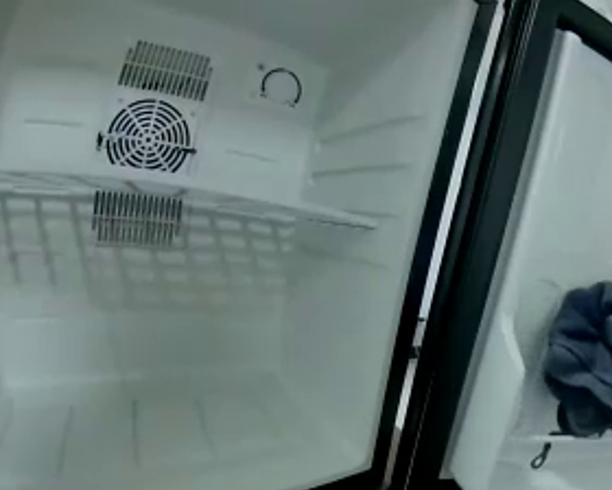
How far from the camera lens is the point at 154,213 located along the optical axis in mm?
377

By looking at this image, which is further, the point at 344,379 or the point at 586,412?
the point at 344,379

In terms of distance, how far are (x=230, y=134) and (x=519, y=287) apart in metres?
0.335

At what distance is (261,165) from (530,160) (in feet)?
0.955

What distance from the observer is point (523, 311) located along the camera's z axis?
211 millimetres

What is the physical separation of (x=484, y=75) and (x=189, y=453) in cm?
38.9

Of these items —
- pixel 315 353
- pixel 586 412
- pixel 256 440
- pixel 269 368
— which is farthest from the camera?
pixel 269 368

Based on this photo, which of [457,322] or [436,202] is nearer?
[457,322]

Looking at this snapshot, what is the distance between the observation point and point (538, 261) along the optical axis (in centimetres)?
20.8

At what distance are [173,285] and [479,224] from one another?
0.324m

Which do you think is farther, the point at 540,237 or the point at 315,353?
the point at 315,353

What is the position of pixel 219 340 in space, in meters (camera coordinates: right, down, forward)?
(-0.108, 0.109, 0.413)

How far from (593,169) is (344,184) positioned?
22.7cm

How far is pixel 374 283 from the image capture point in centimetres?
27.4

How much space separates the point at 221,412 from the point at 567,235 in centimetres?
36.3

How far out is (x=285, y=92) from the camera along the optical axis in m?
0.409

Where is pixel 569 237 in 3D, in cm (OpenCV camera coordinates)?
(19.6, -1.8, 20.5)

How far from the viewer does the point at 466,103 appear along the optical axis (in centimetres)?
23.4

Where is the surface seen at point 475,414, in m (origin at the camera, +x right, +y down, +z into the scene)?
(0.119, 0.123, 0.198)

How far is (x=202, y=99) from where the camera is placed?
0.380 metres

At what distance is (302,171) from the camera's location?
0.426 m

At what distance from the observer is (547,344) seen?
0.684ft

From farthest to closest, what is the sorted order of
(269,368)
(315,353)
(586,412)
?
(269,368)
(315,353)
(586,412)
